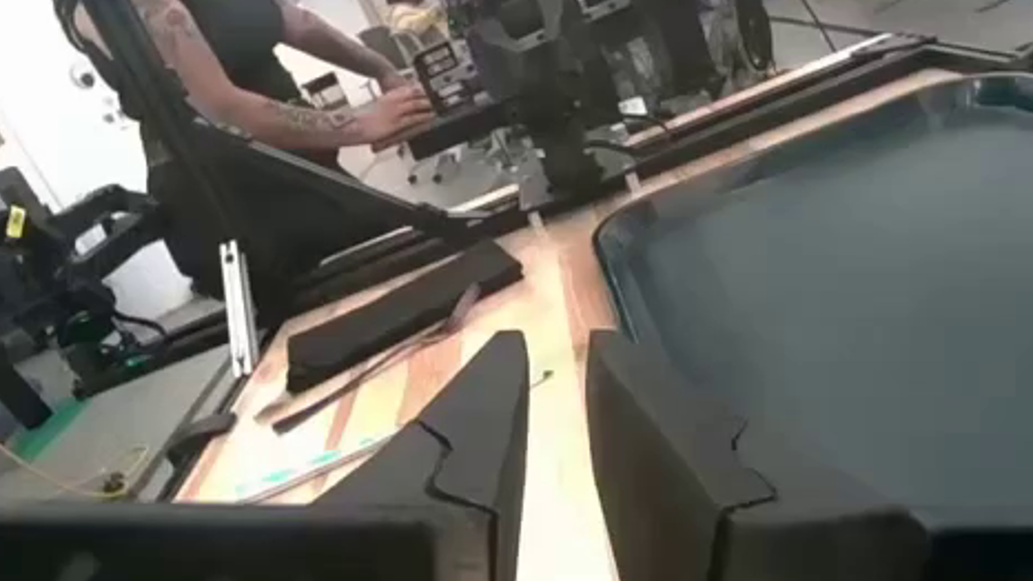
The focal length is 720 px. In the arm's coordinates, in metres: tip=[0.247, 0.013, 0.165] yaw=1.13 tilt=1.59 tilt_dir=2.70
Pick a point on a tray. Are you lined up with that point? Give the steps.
Tray: at (927, 273)
Going straight down, the gripper lands: below the image
Offset right in the image: about 0.187 m
Offset up in the image: about 0.281 m
Image right, in the arm's axes = (cos(yaw), sin(yaw)) = (cos(1.13), sin(1.13)) = (0.427, 0.904)
Image up, in the arm's axes = (-sin(yaw), cos(yaw)) = (-0.904, 0.427)
Move = offset right * image right + offset up * image up = 0.187 * (0.427, 0.904) + 0.281 * (-0.904, 0.427) = (-0.174, 0.289) m
Target = tip + move = (0.247, 0.013) + (-0.174, 0.289) = (0.073, 0.302) m
Distance to move = sqrt((-0.174)^2 + 0.289^2) = 0.337 m
Lined up (within 0.02 m)? 0.337 >= 0.02, so no
